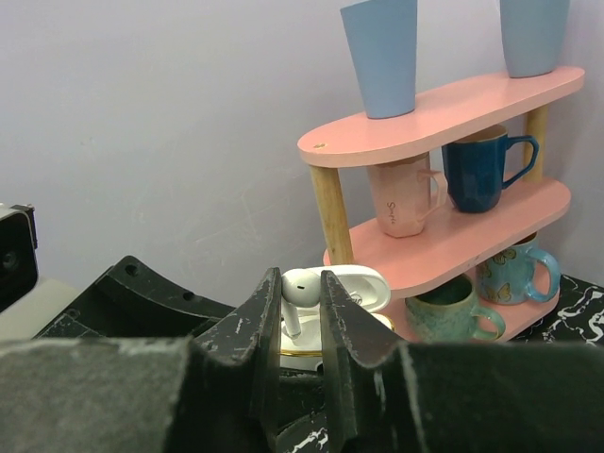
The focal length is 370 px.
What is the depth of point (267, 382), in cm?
8.2
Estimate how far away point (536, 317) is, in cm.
56.1
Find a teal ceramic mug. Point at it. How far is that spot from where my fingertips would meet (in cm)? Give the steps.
Where the fingertips would meet: pixel (301, 278), depth ≈ 14.9 cm
Teal ceramic mug: pixel (504, 277), depth ≈ 56.1 cm
Forward = object depth - fingertip depth = 56.1 - 14.9 = 41.2 cm
Right of the fingertips ≈ 30.5 cm
Down from the fingertips ≈ 5.3 cm
Straight-line distance = √(forward² + right² + down²) = √(41.2² + 30.5² + 5.3²) = 51.5 cm
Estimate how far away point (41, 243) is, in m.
0.499
